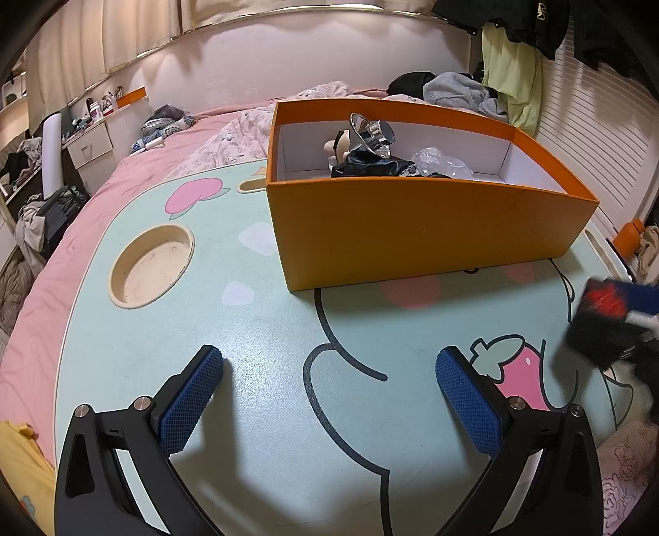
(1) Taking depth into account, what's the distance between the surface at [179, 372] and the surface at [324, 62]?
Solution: 1.429m
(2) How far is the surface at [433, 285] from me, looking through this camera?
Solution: 0.140m
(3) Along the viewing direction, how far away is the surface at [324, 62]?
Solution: 0.955m
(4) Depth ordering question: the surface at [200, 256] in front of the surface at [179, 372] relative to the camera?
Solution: no
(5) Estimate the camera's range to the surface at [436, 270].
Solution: 0.142m
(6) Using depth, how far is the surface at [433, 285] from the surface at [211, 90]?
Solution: 1.521m
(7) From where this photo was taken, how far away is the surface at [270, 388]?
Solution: 0.106m
